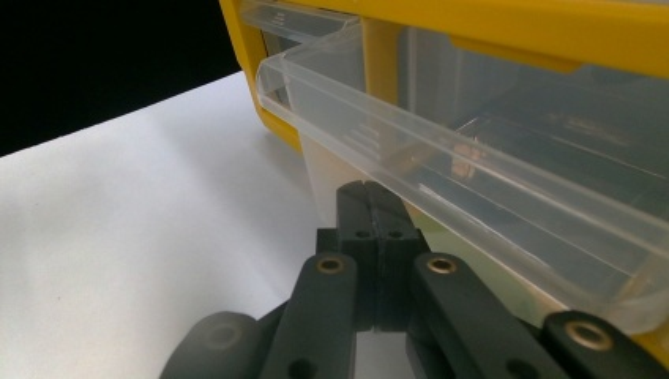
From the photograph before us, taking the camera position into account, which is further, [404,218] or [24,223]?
[24,223]

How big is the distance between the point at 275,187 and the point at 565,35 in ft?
0.60

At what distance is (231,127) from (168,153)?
5.7cm

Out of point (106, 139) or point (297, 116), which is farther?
point (106, 139)

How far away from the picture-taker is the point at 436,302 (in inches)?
2.43

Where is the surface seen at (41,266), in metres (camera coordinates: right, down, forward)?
(-0.175, 0.046, 0.203)

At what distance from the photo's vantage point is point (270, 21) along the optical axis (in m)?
0.19

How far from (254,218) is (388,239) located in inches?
5.79

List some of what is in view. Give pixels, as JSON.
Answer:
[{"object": "clear drawer", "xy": [474, 182]}]

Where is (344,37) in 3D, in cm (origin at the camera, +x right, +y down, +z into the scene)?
(0.4, -5.5, 12.4)

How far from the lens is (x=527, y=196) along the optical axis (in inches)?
2.44

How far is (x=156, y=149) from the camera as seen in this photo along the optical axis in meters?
0.29

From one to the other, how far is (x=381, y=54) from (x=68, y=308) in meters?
0.20

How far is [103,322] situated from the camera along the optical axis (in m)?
0.17

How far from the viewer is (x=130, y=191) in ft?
0.82

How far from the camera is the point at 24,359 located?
15.9 cm

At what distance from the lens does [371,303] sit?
81 mm

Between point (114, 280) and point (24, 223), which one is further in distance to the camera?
point (24, 223)
